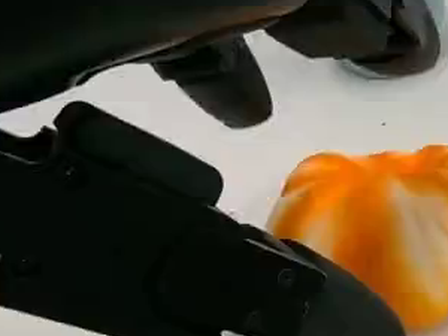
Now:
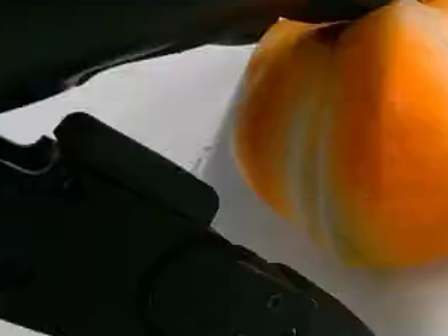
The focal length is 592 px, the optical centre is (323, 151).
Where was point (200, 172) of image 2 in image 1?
hidden
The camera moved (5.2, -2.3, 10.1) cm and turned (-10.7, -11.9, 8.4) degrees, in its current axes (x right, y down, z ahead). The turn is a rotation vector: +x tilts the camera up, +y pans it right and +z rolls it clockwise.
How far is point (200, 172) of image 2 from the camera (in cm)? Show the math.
Match in image 1: hidden, so can't triangulate
Depth by eye ≈ 19.7 cm
